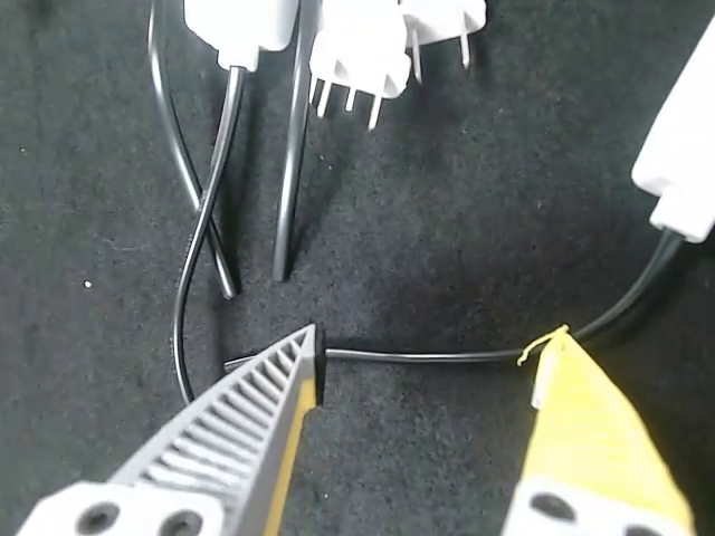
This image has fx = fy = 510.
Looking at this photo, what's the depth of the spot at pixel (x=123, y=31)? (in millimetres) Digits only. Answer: 175
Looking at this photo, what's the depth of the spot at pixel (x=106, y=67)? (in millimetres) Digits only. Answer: 176
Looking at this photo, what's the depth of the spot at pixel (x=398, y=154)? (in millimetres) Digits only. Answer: 147
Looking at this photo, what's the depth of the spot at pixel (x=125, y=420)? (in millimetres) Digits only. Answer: 173
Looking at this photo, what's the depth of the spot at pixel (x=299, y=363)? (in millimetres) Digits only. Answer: 111
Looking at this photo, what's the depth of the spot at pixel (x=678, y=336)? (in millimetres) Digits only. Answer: 127
